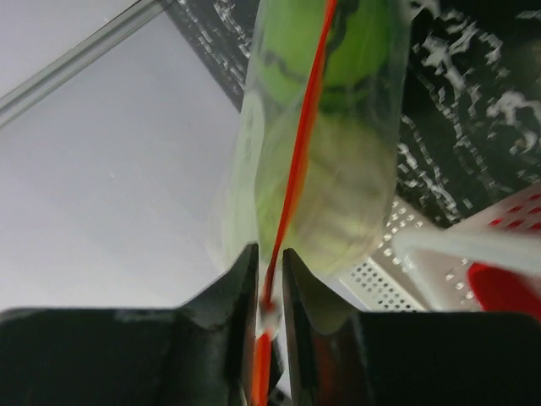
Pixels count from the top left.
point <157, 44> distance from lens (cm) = 64
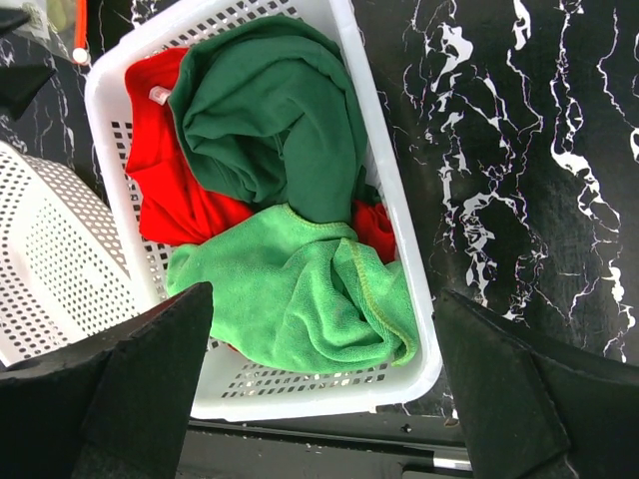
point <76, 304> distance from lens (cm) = 55
